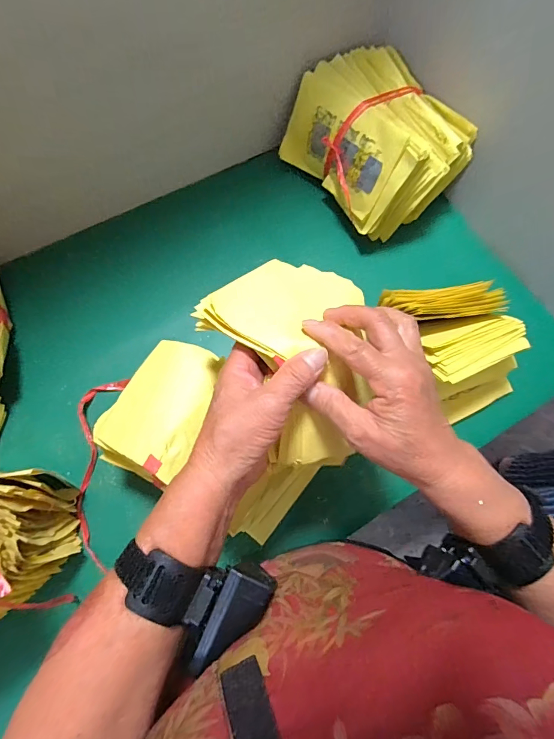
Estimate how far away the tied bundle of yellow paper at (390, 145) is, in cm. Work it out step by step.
Opposite edges: (305, 72), (437, 197)
Actual span ≈ 28.3 cm
Span in pixels = √((437 - 305)² + (197 - 72)²) = 182 px
Focal length ≈ 390 px
Depth = focal length · actual span / span in pixels = 390 · 28.3 / 182 = 60.6 cm
